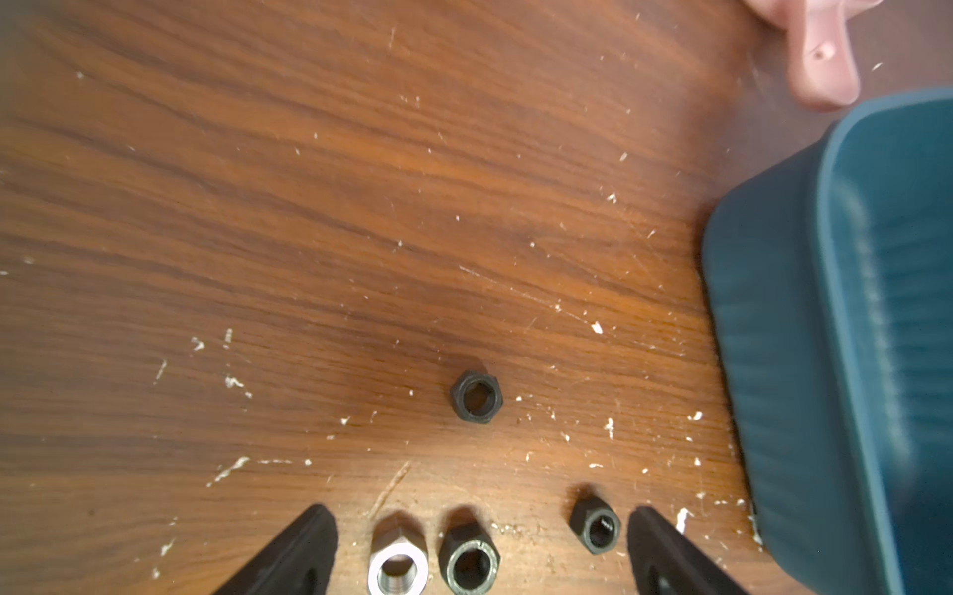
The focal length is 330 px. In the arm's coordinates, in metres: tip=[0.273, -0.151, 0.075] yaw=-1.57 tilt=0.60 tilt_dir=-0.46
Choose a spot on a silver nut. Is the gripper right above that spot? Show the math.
Silver nut: at (398, 566)
Going straight down, the gripper lands at: (438, 450)
Offset right in the picture ≈ -0.018 m
Offset up in the picture ≈ -0.043 m
Picture right, in the arm's axes = (cos(yaw), sin(yaw)) = (cos(-1.57), sin(-1.57)) = (0.001, -1.000)
Picture up, in the arm's axes = (-sin(yaw), cos(yaw)) = (1.000, 0.001)
Move = offset right · picture right + offset up · picture up = -0.018 · (0.001, -1.000) + (-0.043) · (1.000, 0.001) = (-0.043, 0.018) m
New position = tip + move = (0.273, -0.151) + (-0.043, 0.018) = (0.230, -0.133) m
Length of the move = √((-0.043)² + 0.018²) = 0.047 m
Lined up (within 0.02 m)? 0.047 ≥ 0.02, so no
